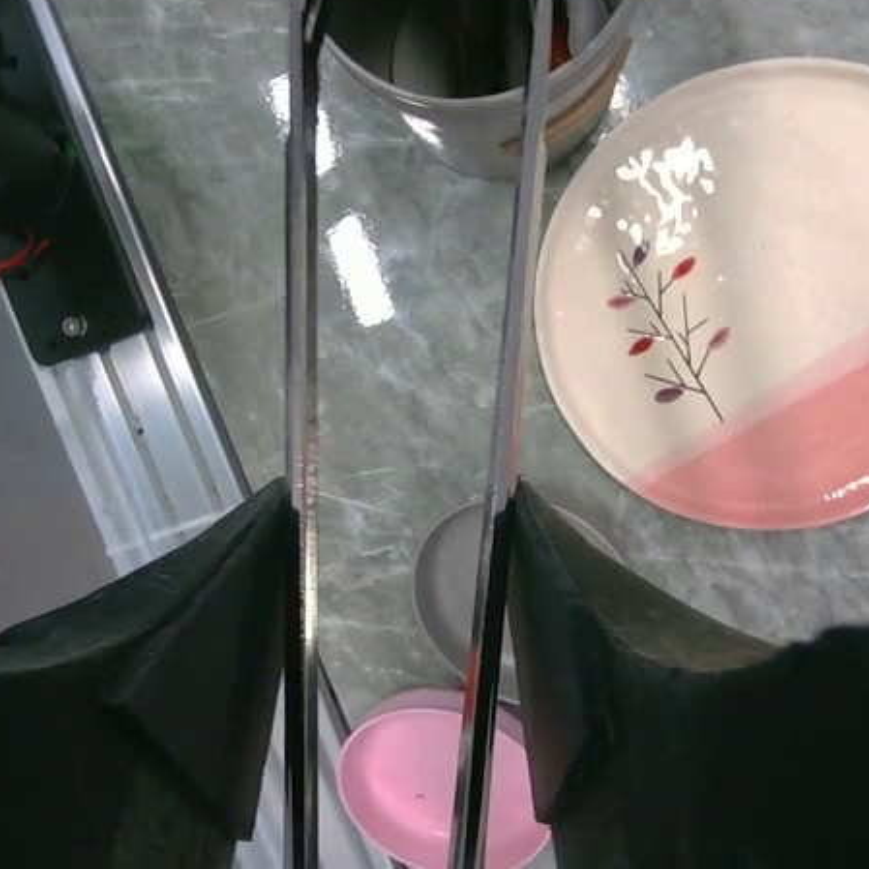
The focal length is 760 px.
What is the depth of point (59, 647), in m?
0.069
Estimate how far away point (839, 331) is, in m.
0.341
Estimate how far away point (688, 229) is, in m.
0.345
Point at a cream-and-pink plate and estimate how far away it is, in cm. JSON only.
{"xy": [784, 299], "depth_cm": 34.3}
